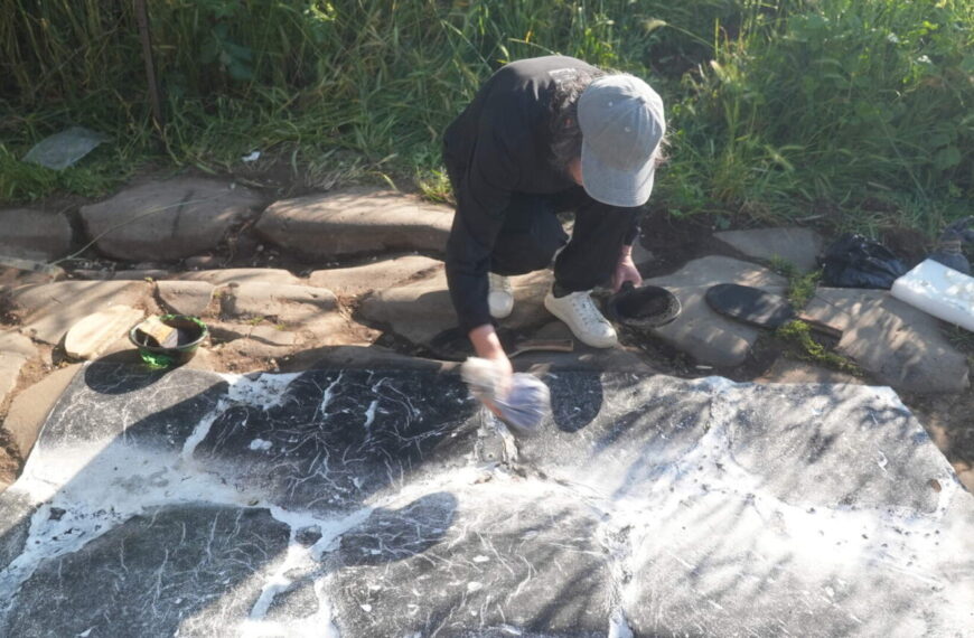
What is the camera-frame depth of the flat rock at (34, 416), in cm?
256.4
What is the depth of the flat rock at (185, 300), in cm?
314.8
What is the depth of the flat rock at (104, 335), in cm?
288.5
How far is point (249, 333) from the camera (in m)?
2.980
